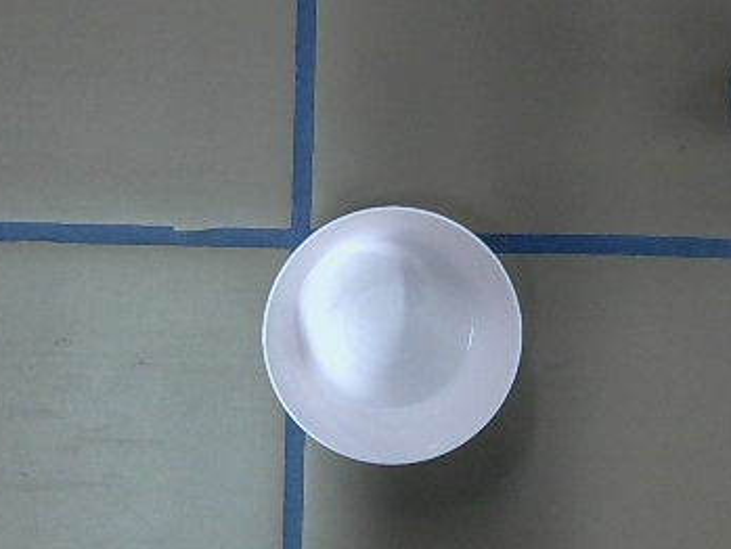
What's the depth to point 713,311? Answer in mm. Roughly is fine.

Roughly 496 mm.

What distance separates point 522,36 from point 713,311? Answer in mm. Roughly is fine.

Roughly 168 mm.

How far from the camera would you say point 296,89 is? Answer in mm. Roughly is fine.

Roughly 482 mm.

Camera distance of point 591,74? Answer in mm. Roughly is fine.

Roughly 485 mm.

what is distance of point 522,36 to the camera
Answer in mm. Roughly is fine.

Roughly 482 mm.

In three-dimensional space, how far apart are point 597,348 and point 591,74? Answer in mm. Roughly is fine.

Roughly 138 mm.

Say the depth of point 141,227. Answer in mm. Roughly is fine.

Roughly 486 mm.

